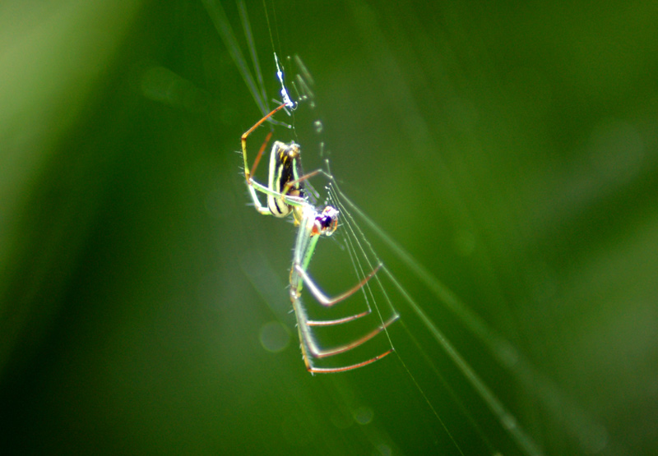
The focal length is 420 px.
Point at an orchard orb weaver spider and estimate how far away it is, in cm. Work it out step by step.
Position in the image: (305, 245)
Edges: (263, 119), (347, 368)
Size in pixels = sqrt((347 - 263)^2 + (368 - 119)^2) = 263 px
True size ≈ 2.0 cm
Distance from the camera = focal length * true size / size in pixels = 420 * 2.0 / 263 = 3.2 cm
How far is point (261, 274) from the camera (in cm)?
4.6
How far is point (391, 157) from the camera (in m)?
0.036
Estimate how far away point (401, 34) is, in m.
0.032
